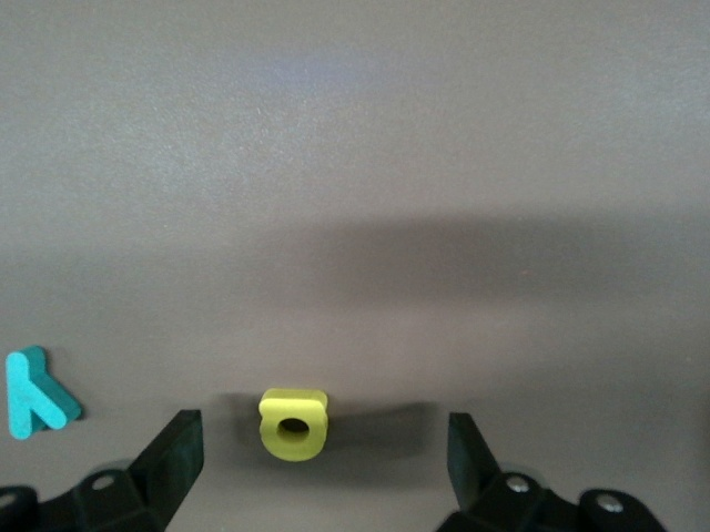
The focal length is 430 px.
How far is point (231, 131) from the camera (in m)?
0.146
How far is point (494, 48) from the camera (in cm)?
13.7
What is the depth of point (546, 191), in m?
0.144
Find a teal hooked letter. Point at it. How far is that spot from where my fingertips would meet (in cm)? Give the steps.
Where the fingertips would meet: pixel (329, 423), depth ~ 16.4 cm
Teal hooked letter: pixel (40, 403), depth ~ 15.8 cm
Forward = object depth - fingertip depth = 15.8 - 16.4 = -0.6 cm
Right of the fingertips ~ -10.7 cm
Down from the fingertips ~ -0.9 cm
Distance = sqrt(forward**2 + right**2 + down**2) = sqrt((-0.6)**2 + (-10.7)**2 + (-0.9)**2) = 10.8 cm
